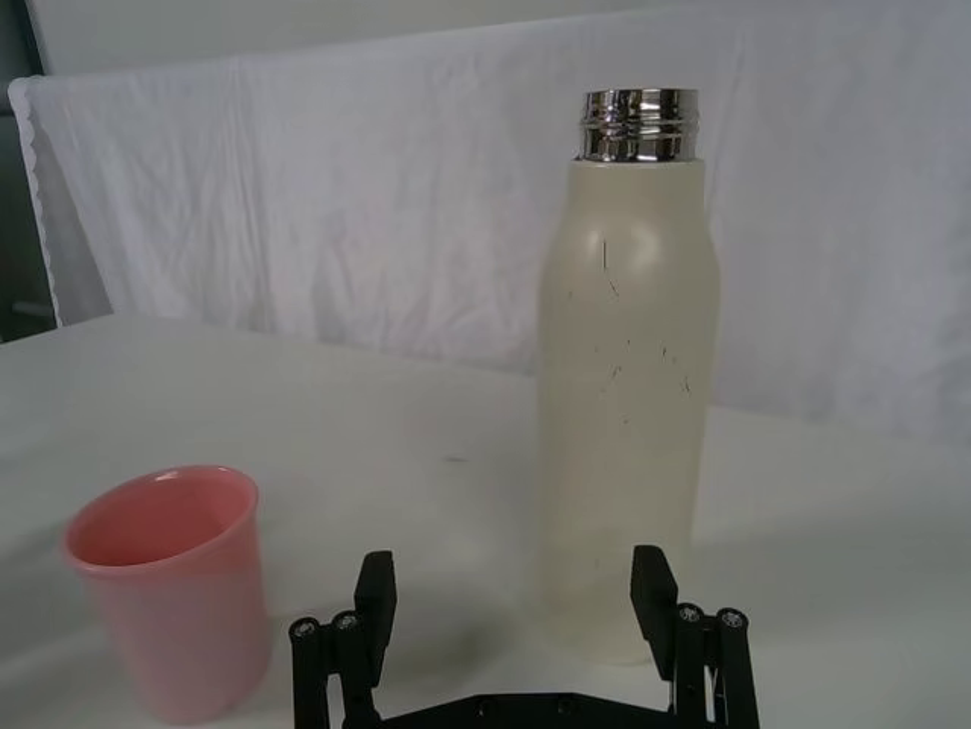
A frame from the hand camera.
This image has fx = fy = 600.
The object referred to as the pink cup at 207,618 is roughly 4 in long.
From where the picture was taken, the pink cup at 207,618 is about 9 in away.
